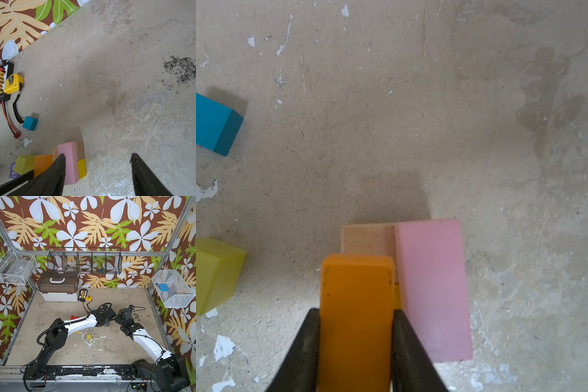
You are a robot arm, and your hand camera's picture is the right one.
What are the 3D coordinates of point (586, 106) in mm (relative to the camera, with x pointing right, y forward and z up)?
(131, 181, 58)

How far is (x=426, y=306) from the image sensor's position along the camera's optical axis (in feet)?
0.358

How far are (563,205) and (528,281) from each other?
0.053 metres

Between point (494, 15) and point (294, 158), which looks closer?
point (294, 158)

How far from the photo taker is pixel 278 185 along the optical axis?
0.145m

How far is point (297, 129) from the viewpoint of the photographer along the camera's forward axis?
0.150 metres

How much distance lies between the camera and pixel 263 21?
6.00 inches

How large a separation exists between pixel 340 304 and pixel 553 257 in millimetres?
149

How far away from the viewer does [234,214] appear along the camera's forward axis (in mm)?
139

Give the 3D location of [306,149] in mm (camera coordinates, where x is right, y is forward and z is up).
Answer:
(-60, 150, 30)

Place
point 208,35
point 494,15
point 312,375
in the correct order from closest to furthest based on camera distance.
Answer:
1. point 312,375
2. point 208,35
3. point 494,15

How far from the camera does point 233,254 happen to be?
12.4 cm

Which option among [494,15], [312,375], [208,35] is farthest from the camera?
[494,15]

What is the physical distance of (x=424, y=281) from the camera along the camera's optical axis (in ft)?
0.360

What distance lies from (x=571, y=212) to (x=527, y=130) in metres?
0.058

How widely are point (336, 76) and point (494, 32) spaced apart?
11.8cm

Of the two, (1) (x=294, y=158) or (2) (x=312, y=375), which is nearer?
(2) (x=312, y=375)

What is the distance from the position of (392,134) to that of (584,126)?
132 mm

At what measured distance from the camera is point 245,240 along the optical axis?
0.455 feet

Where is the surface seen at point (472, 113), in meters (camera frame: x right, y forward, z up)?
(0.054, 0.169, 0.053)

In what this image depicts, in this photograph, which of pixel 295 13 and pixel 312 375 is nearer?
pixel 312 375

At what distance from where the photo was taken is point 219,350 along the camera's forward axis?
0.131 m

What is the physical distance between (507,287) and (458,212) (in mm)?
54
